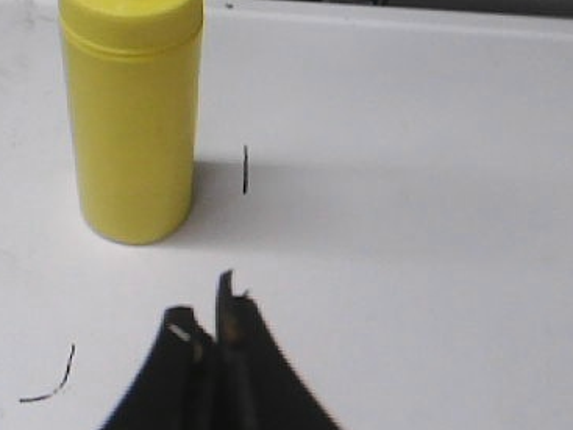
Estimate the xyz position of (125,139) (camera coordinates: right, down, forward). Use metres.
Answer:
(-0.072, -0.034, 0.340)

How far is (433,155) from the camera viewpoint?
483 mm

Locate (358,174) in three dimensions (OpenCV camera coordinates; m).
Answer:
(0.042, -0.024, 0.466)

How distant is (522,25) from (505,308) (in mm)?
240

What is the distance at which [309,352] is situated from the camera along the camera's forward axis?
39.2cm

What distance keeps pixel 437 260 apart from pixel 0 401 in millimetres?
238

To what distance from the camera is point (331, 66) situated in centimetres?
51.9

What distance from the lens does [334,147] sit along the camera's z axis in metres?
0.476

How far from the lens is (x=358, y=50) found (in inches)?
20.91

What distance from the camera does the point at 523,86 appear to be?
1.739 ft

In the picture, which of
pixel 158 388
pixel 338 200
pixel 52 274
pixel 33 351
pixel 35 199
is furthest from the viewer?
pixel 338 200

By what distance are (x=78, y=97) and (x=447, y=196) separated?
9.21 inches

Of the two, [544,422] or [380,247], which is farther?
[380,247]

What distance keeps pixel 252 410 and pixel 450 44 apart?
1.636 ft

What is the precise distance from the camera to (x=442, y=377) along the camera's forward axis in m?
0.394

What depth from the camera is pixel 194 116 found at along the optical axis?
35.9 cm

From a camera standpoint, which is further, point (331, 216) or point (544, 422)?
point (331, 216)

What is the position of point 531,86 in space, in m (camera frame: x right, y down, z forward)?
(0.162, -0.086, 0.531)

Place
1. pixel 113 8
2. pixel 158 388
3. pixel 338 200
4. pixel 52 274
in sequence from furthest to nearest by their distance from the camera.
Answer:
pixel 338 200 > pixel 52 274 > pixel 113 8 > pixel 158 388

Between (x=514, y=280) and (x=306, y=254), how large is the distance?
11.1 centimetres

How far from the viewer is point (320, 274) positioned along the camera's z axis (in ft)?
1.378

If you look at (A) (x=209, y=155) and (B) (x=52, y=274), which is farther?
(A) (x=209, y=155)

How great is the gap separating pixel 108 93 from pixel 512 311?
241mm
